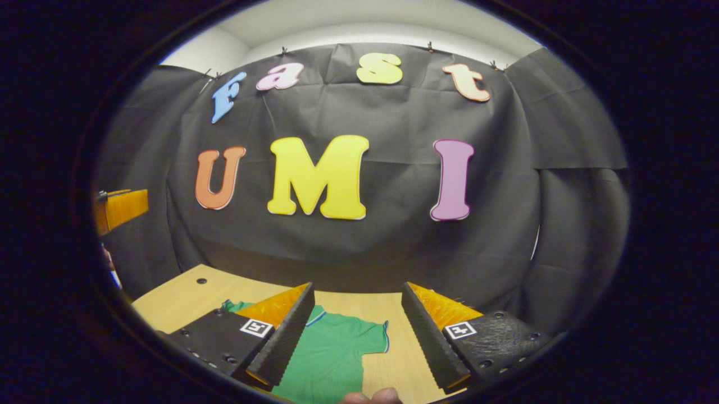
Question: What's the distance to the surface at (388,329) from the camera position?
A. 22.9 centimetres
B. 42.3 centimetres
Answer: B. 42.3 centimetres

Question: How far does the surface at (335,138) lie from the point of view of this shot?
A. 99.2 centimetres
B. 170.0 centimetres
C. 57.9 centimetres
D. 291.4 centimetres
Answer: C. 57.9 centimetres

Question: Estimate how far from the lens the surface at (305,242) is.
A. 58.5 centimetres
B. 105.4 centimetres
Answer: A. 58.5 centimetres

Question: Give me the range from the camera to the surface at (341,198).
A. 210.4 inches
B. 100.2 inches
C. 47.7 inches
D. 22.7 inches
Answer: D. 22.7 inches

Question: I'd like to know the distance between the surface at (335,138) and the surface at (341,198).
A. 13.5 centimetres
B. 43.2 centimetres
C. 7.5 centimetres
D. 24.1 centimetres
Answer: D. 24.1 centimetres

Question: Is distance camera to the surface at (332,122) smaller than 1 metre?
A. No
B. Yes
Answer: B. Yes

